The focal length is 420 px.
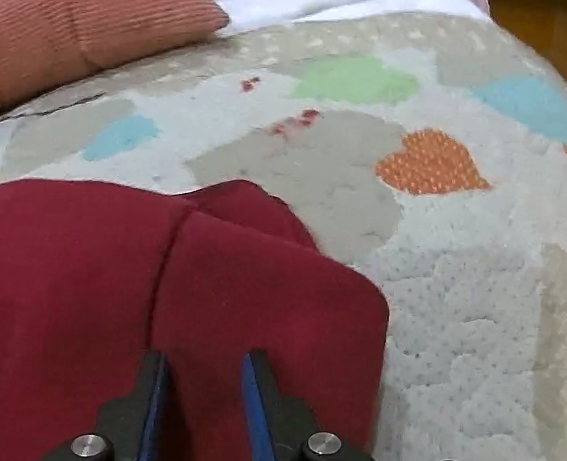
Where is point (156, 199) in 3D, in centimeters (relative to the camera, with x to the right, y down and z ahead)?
(-4.8, -1.2, 15.7)

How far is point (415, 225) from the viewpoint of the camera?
197 millimetres

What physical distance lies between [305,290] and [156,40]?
0.329m

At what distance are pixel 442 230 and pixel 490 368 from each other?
0.071 metres

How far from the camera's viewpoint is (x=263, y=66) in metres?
0.334

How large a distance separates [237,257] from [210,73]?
250mm

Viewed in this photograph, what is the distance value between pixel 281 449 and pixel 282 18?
17.33 inches

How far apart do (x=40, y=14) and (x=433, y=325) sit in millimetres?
403

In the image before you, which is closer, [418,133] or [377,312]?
[377,312]

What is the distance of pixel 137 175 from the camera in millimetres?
253

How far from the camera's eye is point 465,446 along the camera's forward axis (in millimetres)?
126

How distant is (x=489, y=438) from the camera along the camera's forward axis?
12.6 centimetres

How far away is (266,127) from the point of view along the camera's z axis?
26.8 centimetres

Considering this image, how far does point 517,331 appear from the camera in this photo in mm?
153

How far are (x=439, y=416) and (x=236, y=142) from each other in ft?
0.635

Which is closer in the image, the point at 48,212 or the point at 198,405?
the point at 198,405

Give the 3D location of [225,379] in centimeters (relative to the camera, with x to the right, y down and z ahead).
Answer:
(-1.6, 4.4, 11.9)

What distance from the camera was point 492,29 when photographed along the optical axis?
0.354 meters

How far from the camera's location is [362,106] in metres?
0.271

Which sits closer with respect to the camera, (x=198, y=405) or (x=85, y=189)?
(x=198, y=405)

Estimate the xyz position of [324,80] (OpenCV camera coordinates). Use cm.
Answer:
(3.4, -11.1, 30.3)

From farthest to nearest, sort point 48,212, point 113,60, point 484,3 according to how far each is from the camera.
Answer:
point 484,3, point 113,60, point 48,212

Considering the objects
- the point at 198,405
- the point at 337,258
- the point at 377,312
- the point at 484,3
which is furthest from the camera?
the point at 484,3
